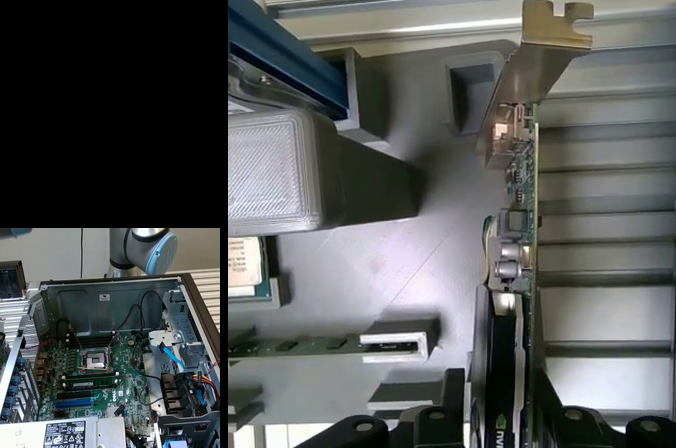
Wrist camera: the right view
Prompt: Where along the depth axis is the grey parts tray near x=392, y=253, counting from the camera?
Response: 9.4 inches

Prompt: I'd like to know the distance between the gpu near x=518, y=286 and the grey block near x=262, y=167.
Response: 3.2 inches

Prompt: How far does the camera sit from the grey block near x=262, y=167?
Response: 3.8 inches

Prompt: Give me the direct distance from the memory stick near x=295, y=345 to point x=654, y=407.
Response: 8.0 inches

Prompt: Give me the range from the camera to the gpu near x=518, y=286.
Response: 5.2 inches

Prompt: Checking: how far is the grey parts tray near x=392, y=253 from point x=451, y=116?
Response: 3.4 inches

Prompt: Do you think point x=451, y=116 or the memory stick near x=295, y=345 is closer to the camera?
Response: point x=451, y=116

